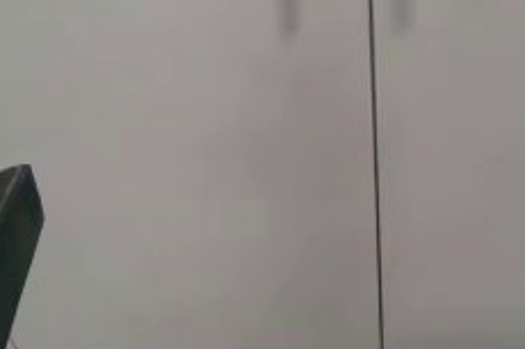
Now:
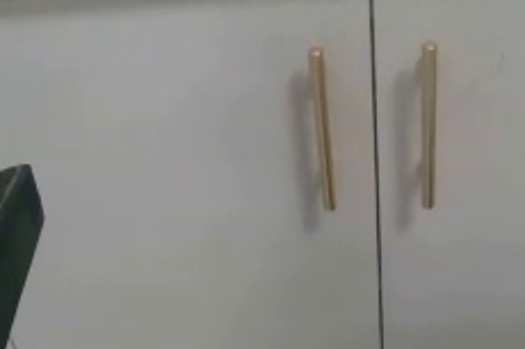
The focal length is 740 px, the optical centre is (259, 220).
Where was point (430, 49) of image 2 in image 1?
out of view
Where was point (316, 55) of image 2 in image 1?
out of view
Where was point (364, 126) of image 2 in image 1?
out of view
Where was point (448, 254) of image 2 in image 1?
[455, 65]
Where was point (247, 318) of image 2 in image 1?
[219, 161]
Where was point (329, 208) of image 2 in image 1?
out of view
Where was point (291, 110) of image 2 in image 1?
out of view
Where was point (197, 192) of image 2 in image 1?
out of view
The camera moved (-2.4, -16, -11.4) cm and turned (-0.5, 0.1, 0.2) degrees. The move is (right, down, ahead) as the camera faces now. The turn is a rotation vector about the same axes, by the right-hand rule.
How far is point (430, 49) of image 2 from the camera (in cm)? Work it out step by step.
In image 1: out of view, so can't triangulate
Depth by eye: about 54.6 cm
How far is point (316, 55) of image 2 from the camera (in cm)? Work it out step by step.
In image 1: out of view, so can't triangulate
Depth by eye: about 55.2 cm
